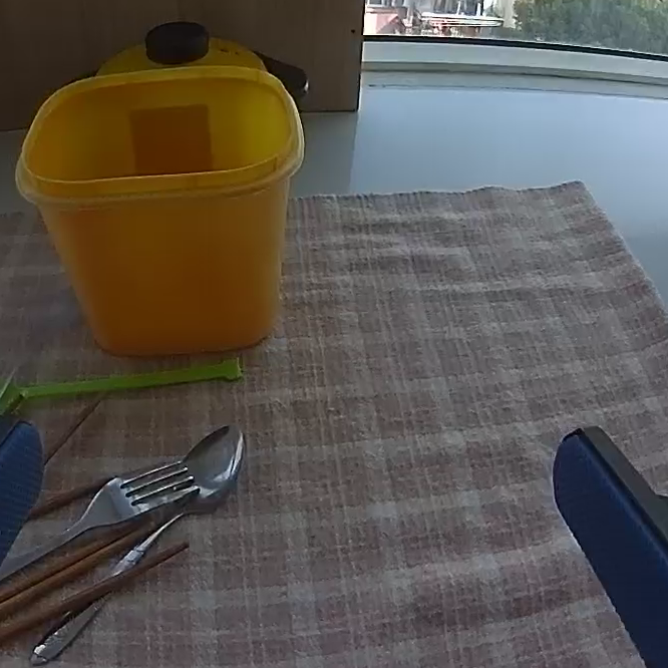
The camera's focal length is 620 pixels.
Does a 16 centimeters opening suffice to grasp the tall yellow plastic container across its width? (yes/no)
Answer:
yes
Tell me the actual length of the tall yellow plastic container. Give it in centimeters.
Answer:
17.2 centimeters
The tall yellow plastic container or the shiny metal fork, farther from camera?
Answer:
the tall yellow plastic container
